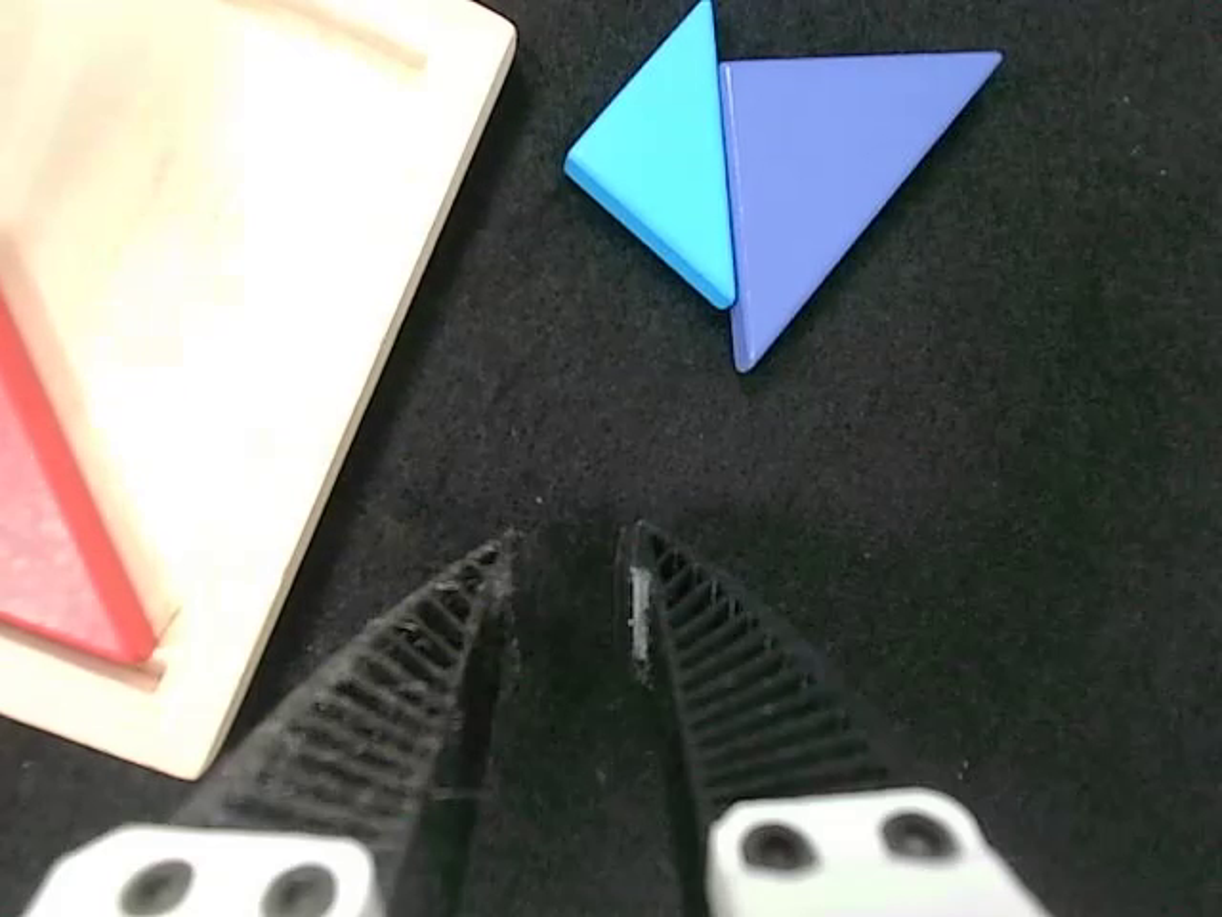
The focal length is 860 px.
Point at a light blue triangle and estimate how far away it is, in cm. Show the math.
Position in the image: (659, 161)
Edges: (563, 166), (723, 153)
Apparent size = √((723 - 563)² + (166 - 153)²) = 161 px
Real size ≈ 2.6 cm
Depth = focal length × real size / apparent size = 860 × 2.6 / 161 = 13.9 cm
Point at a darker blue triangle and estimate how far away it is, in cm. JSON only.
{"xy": [841, 144], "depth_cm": 14.2}
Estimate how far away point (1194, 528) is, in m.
0.159
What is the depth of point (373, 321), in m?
0.138
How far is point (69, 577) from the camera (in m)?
0.131
